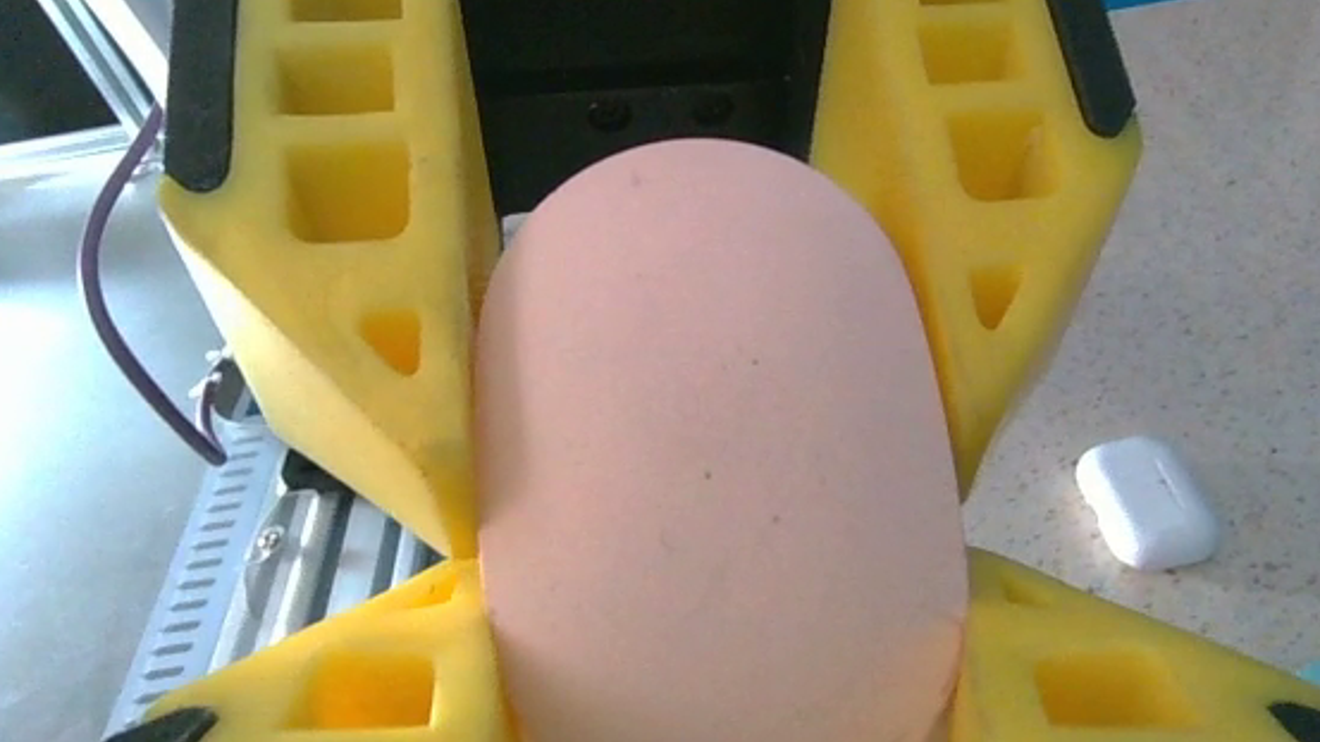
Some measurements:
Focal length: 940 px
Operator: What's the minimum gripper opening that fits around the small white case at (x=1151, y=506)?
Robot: 4.5 cm
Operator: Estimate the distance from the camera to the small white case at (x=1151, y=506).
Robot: 38.6 cm
